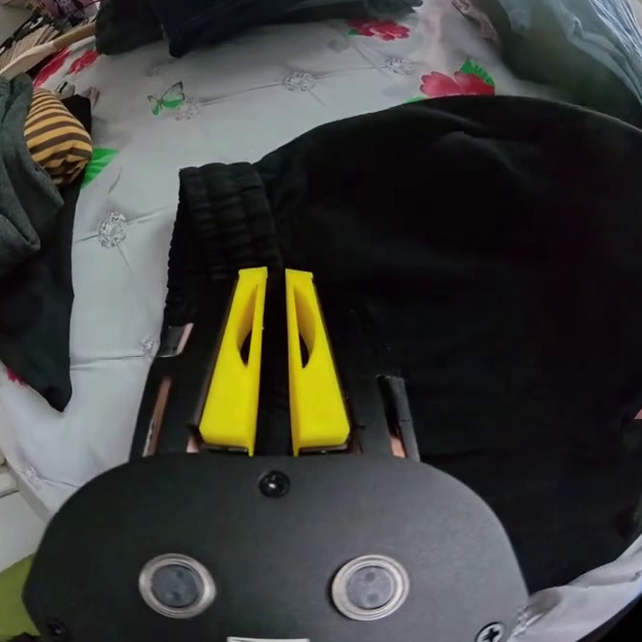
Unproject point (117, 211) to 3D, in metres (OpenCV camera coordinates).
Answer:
(-0.172, -0.087, 0.176)

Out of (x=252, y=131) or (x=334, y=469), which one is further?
(x=252, y=131)

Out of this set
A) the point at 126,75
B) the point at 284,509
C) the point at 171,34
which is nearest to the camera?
the point at 284,509

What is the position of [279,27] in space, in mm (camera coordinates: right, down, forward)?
(-36, -341, 197)

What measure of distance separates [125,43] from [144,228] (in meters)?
0.31

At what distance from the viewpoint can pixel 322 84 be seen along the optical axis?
19.1 centimetres

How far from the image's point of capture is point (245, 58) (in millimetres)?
191

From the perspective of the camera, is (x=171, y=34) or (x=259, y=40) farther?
(x=259, y=40)

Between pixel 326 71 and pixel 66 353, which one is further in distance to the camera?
pixel 326 71

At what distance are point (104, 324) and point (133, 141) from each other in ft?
0.57

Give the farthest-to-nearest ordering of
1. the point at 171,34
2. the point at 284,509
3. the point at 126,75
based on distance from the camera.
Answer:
the point at 126,75 → the point at 171,34 → the point at 284,509

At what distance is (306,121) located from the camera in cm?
18.7

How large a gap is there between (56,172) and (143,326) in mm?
166

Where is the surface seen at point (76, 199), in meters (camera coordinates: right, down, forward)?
(-0.228, -0.104, 0.171)

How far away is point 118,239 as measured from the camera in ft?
0.57

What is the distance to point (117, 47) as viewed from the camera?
17.0 cm

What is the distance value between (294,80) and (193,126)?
4.24 inches

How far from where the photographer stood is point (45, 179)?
0.375 feet

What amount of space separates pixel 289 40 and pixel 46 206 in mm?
302

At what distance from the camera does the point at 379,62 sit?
19.6cm

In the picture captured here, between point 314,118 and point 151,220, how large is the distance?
0.16 m

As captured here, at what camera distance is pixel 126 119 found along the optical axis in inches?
7.16

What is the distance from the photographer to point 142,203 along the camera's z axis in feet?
0.58
